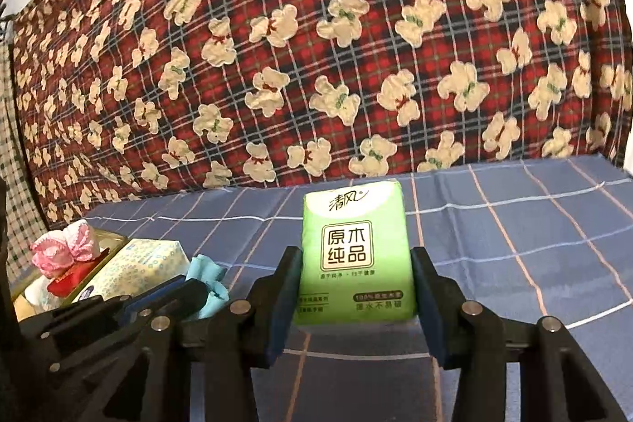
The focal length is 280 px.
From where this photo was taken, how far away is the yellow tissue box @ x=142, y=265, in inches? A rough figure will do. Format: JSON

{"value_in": 7}

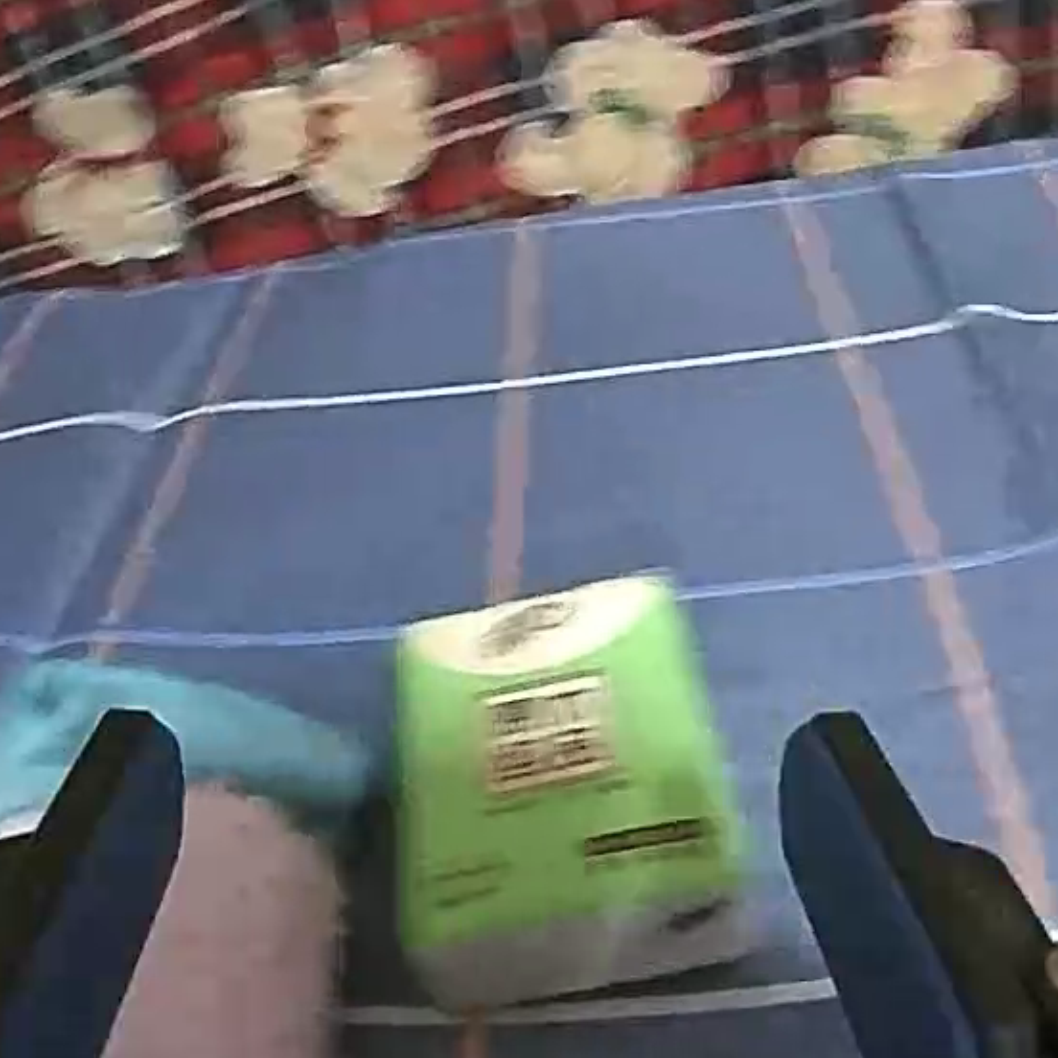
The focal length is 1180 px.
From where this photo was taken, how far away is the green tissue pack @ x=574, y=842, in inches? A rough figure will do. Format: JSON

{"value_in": 6}

